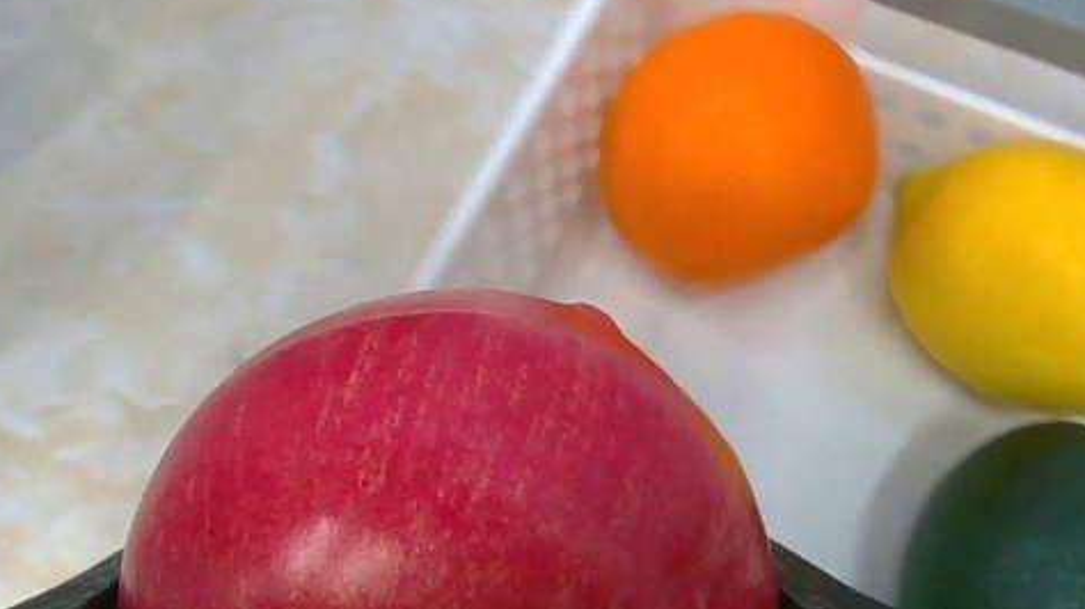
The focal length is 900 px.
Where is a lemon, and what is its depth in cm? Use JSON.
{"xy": [1051, 280], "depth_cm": 22.2}
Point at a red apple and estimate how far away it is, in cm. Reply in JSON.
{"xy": [447, 518], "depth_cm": 8.2}
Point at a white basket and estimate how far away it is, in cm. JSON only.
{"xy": [843, 422], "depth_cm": 27.7}
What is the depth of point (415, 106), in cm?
32.3
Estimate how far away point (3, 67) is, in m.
0.341
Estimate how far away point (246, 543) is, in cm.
8.5
